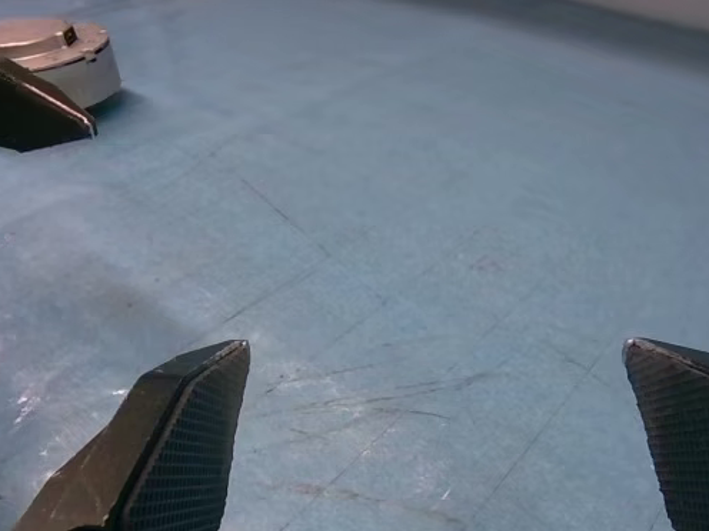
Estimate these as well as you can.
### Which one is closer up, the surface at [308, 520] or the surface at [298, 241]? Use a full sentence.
Weighing the surface at [308, 520] against the surface at [298, 241] for camera distance, the nearer is the surface at [308, 520].

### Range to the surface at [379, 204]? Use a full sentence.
The camera's distance to the surface at [379, 204] comes out to 30.1 cm.

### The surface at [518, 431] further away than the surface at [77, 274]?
No.

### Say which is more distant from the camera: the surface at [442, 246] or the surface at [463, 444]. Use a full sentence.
Of the surface at [442, 246] and the surface at [463, 444], the one with the larger depth is the surface at [442, 246].

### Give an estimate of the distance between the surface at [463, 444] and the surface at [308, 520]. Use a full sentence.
Measured point to point, the surface at [463, 444] and the surface at [308, 520] are 5.6 cm apart.

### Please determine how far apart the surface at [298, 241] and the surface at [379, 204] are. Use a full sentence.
Measured in 3D, the distance from the surface at [298, 241] to the surface at [379, 204] is 5.5 cm.

